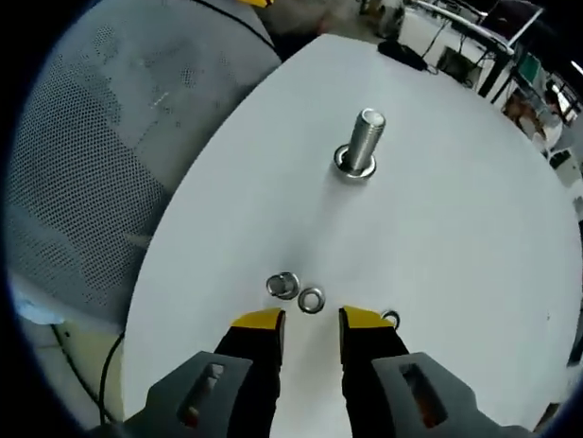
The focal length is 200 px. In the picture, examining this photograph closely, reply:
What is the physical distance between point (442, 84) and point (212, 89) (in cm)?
42.6

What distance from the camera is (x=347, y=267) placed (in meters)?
0.145

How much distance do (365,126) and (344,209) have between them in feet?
0.233

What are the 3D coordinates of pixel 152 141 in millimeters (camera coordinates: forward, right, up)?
(174, -158, 87)

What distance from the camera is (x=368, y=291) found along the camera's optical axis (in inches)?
5.42

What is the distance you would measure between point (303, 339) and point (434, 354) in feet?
0.395

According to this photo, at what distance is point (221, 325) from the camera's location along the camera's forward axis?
13.3 cm

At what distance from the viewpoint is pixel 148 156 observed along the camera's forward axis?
0.572 ft

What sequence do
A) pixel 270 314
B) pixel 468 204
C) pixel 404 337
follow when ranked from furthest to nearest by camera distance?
1. pixel 468 204
2. pixel 404 337
3. pixel 270 314

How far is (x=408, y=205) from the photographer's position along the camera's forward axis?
160 millimetres

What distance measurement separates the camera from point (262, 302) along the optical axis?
0.139m

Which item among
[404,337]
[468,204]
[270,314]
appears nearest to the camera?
[270,314]

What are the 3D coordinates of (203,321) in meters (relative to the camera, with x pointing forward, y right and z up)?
(0.134, -0.071, -0.081)

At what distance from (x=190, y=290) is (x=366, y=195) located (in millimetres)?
170

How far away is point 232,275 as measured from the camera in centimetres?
14.7

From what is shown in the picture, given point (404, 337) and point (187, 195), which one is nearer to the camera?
point (404, 337)

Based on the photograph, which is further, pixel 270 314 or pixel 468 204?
pixel 468 204

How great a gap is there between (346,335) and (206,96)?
286 millimetres

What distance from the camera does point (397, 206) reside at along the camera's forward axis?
6.32 inches

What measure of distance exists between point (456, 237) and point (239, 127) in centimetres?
25.6

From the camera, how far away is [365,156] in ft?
0.458

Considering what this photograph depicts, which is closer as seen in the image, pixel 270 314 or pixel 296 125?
pixel 270 314

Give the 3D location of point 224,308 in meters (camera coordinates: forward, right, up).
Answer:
(0.138, -0.052, -0.069)
